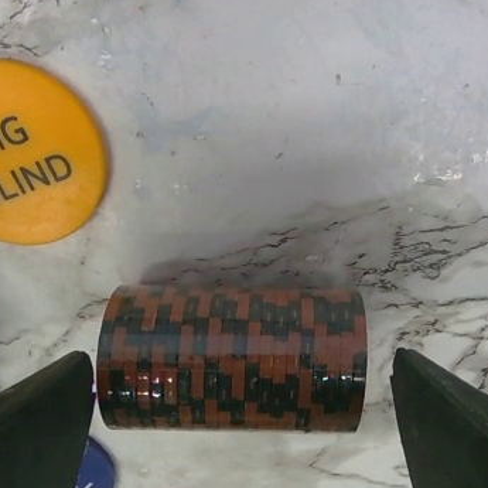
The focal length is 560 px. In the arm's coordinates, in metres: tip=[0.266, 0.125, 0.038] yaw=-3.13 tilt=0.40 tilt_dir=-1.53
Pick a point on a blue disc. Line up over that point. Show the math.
Blue disc: at (95, 485)
Spot straight below the gripper: (242, 363)
Offset right in the picture ~ -0.059 m
Offset up in the picture ~ -0.072 m
Picture right, in the arm's axes = (cos(yaw), sin(yaw)) = (cos(-3.13), sin(-3.13)) = (-1.000, -0.012)
Picture up, in the arm's axes = (-sin(yaw), cos(yaw)) = (0.012, -1.000)
Move = offset right * picture right + offset up * picture up = -0.059 * (-1.000, -0.012) + (-0.072) * (0.012, -1.000) = (0.058, 0.073) m
New position = tip + move = (0.266, 0.125) + (0.058, 0.073) = (0.324, 0.198) m
Length of the move = sqrt(0.058**2 + 0.073**2) = 0.093 m
Lined up already (within 0.02 m)? 0.093 >= 0.02, so no
